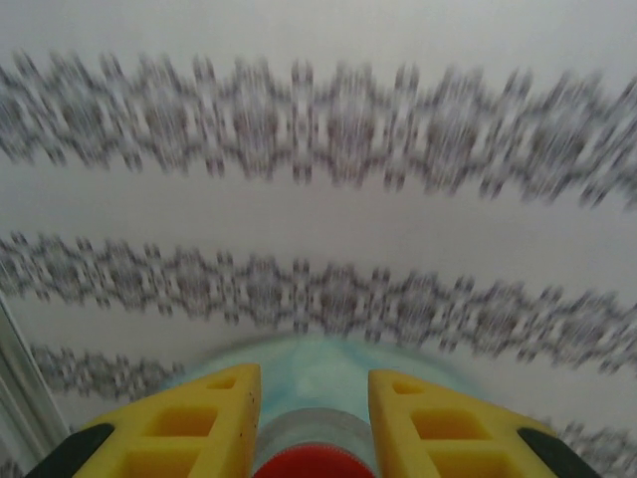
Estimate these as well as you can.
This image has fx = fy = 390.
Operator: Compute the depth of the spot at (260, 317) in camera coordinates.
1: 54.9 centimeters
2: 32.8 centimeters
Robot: 2
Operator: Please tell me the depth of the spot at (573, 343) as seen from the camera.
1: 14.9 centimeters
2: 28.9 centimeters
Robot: 2
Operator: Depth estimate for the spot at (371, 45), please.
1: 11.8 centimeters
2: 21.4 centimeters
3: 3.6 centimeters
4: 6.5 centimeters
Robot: 2
